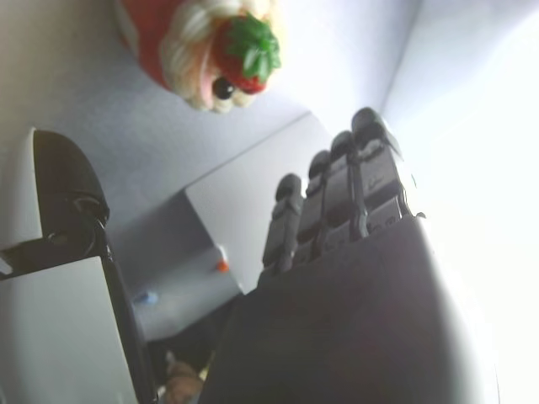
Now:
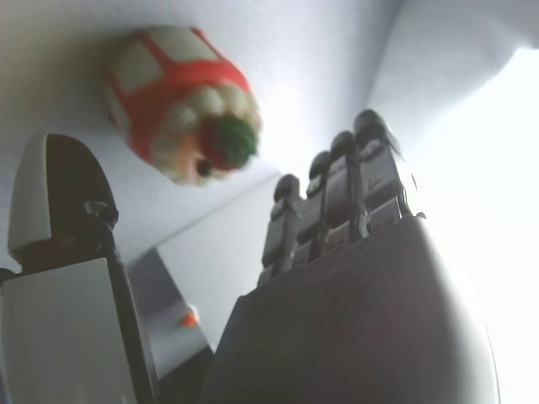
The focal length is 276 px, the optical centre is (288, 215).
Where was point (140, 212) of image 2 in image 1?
[164, 151]
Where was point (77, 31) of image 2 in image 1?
out of view
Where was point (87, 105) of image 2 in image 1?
[94, 19]
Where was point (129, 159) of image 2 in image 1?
[146, 88]
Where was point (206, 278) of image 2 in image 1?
[233, 221]
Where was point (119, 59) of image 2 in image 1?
out of view
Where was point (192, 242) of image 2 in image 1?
[219, 186]
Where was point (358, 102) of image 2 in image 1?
[404, 24]
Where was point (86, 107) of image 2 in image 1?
[93, 21]
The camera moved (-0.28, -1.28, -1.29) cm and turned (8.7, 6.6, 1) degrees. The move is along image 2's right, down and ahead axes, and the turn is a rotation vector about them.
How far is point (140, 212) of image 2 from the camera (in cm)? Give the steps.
Same point in image 1: (164, 151)
Lens distortion: small
Without the rotation = (164, 151) rotated by (-8.7, -6.6, -1) degrees = (126, 194)
Shift in y = 194 - 212 = -18 px
Pixels from centre = 194 - 215 = -21 px
Depth = (focal length * move down - pixels from centre * move ahead) / shift = (276 * (-1.28) - (-21) * (-1.29)) / (-18) = (-353.28 - 27.09) / (-18) = -380.37 / (-18) = 21.1 cm
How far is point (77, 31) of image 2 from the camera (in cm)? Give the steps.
Same point in image 1: out of view, so can't triangulate
Depth ≈ 10.7 cm
